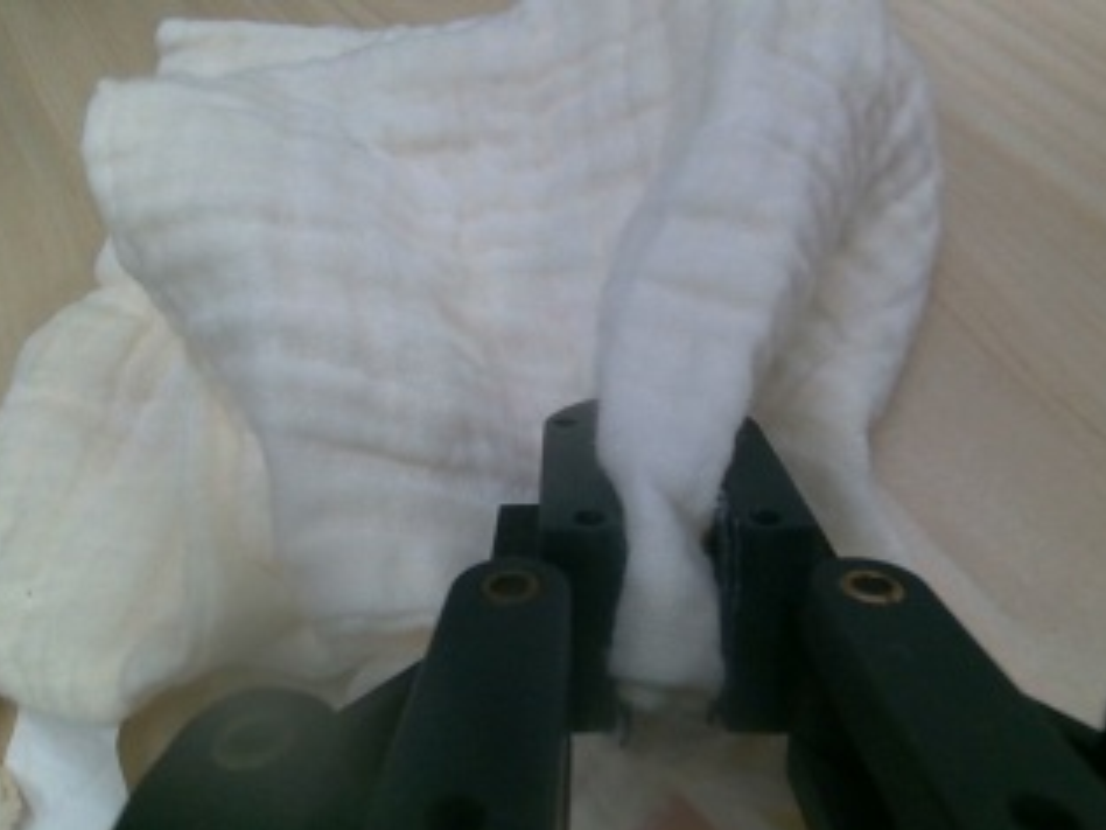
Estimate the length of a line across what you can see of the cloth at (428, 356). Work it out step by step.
Real size ≈ 13.4 cm
Opposite edges: (16, 378), (911, 332)
Size in the image = √((911 - 16)² + (378 - 332)²) = 896 px
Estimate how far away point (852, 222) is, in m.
0.108
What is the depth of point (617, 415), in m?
0.089
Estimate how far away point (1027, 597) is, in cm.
10.0
